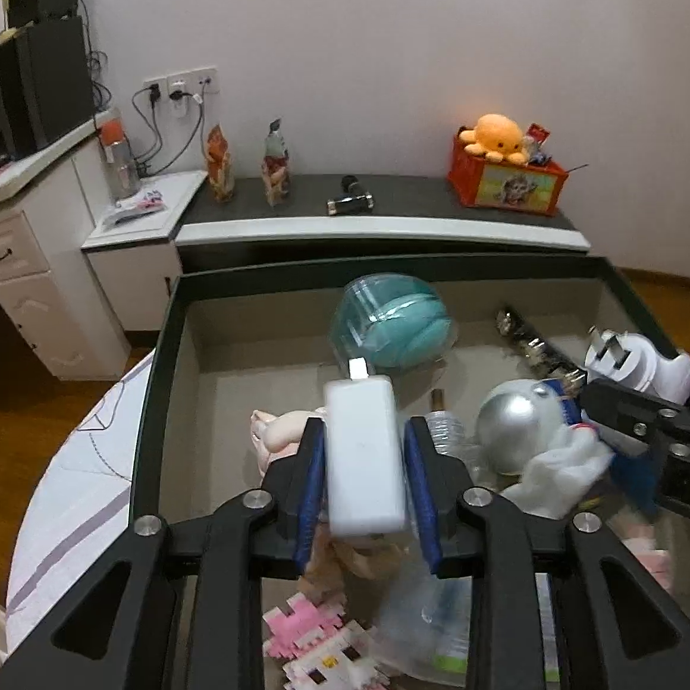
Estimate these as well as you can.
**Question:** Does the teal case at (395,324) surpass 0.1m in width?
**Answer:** No.

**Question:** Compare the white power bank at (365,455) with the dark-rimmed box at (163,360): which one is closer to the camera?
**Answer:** The white power bank.

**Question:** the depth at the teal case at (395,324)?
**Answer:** 17.7cm.

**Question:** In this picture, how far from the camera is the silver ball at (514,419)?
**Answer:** 14.2cm.

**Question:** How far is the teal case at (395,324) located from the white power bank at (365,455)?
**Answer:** 9.5cm.

